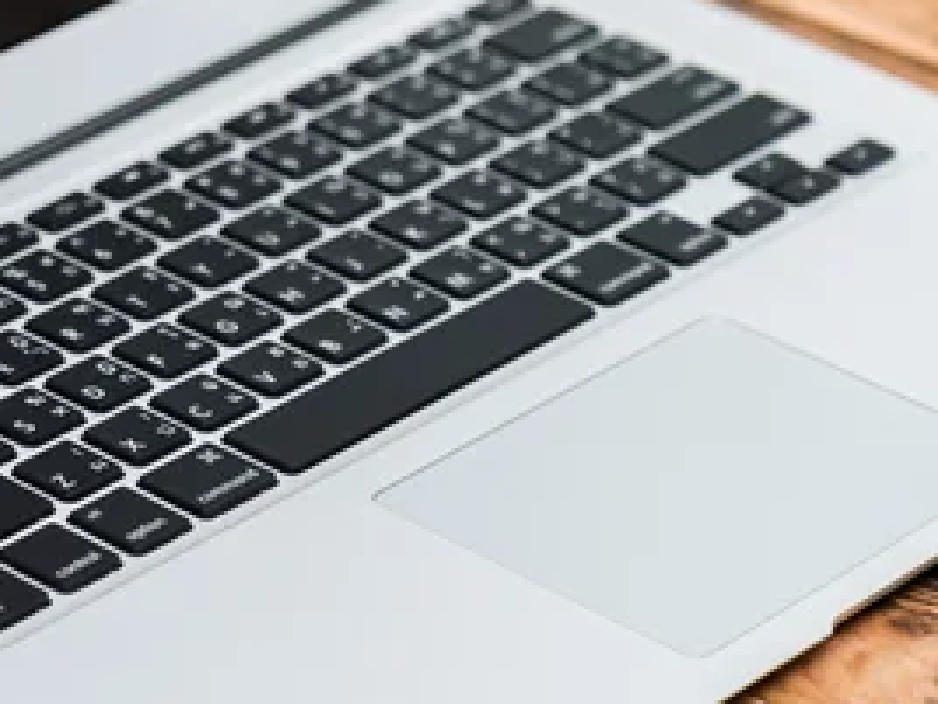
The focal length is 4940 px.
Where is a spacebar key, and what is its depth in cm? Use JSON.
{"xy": [407, 376], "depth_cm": 103.7}
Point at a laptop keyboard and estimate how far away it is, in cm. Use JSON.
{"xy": [229, 309], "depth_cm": 105.4}
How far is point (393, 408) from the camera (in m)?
1.027
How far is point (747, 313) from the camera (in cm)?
105.7
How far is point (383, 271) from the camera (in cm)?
107.0
